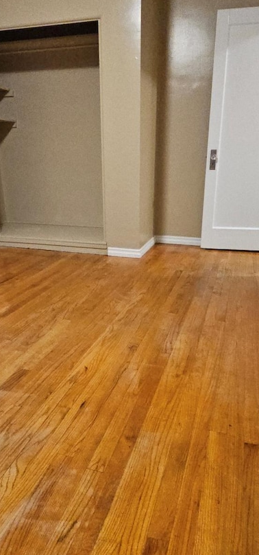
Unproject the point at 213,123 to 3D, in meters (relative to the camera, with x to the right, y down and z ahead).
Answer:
(0.77, -1.40, 3.66)

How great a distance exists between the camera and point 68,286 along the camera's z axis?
288 cm

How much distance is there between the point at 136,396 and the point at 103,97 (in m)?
2.68

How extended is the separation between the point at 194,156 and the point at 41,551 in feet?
11.9

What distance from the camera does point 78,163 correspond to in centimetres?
439

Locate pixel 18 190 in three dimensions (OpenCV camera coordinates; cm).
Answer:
(-135, -103, 471)

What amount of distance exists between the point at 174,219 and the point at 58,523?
342cm

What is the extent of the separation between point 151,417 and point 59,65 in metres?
3.97

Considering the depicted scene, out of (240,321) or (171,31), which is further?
(171,31)

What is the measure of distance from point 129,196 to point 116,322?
1577 mm

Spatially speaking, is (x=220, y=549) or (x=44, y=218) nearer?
(x=220, y=549)

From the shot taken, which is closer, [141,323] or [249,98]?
[141,323]

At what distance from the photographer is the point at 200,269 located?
3340mm

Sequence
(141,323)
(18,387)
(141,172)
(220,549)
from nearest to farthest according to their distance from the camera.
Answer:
(220,549)
(18,387)
(141,323)
(141,172)

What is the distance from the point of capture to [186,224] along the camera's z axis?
4105 millimetres

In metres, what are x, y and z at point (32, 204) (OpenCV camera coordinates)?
(-1.17, -0.87, 4.70)

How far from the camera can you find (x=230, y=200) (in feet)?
12.4

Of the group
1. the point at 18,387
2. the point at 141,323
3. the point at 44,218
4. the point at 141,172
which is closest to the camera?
the point at 18,387

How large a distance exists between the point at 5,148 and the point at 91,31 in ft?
5.13

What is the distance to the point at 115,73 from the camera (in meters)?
3.29

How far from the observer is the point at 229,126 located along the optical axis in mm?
3649

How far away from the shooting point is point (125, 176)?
347 cm

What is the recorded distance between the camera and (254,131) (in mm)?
3611
